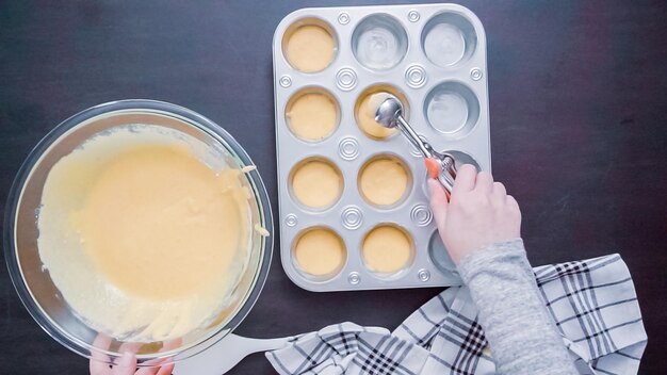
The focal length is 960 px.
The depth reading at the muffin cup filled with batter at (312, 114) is 119.7 centimeters.
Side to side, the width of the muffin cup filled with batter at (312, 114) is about 6.9 centimeters.
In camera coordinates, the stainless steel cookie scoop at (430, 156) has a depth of 115.9 centimeters.
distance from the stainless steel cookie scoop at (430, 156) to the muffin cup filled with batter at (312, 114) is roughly 15.8 centimeters
